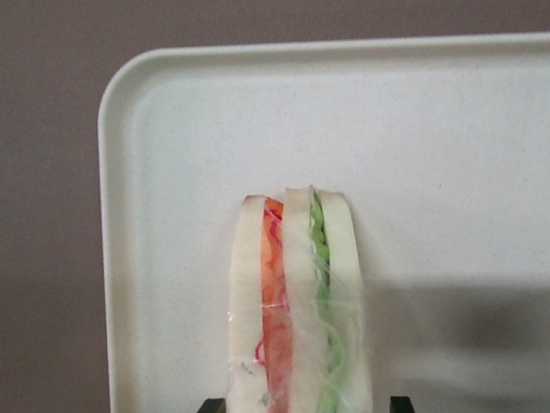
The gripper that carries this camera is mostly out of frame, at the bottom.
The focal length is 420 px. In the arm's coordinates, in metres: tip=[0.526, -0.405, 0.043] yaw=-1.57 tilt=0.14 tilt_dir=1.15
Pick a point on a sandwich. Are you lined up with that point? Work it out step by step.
Sandwich: pixel (302, 351)
Where the gripper would land: (303, 394)
Gap right in the picture: about 0.005 m
Gap up in the picture: about 0.026 m
Picture right, in the arm's axes = (cos(yaw), sin(yaw)) = (cos(-1.57), sin(-1.57)) = (0.001, -1.000)
Picture up, in the arm's axes = (-sin(yaw), cos(yaw)) = (1.000, 0.001)
Move = gap right * picture right + gap up * picture up = 0.005 * (0.001, -1.000) + 0.026 * (1.000, 0.001) = (0.026, -0.005) m
Target = tip + move = (0.526, -0.405) + (0.026, -0.005) = (0.552, -0.410) m
Length of the move = sqrt(0.026^2 + (-0.005)^2) = 0.026 m
Lined up (within 0.02 m)? 0.026 >= 0.02, so no
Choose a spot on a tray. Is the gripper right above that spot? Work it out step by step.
Tray: pixel (505, 157)
Where the gripper would land: (303, 394)
Gap right in the picture: about 0.083 m
Gap up in the picture: about 0.094 m
Picture right, in the arm's axes = (cos(yaw), sin(yaw)) = (cos(-1.57), sin(-1.57)) = (0.001, -1.000)
Picture up, in the arm's axes = (-sin(yaw), cos(yaw)) = (1.000, 0.001)
Move = gap right * picture right + gap up * picture up = 0.083 * (0.001, -1.000) + 0.094 * (1.000, 0.001) = (0.094, -0.083) m
Target = tip + move = (0.526, -0.405) + (0.094, -0.083) = (0.620, -0.488) m
Length of the move = sqrt(0.094^2 + (-0.083)^2) = 0.125 m
Lined up (within 0.02 m)? 0.125 >= 0.02, so no
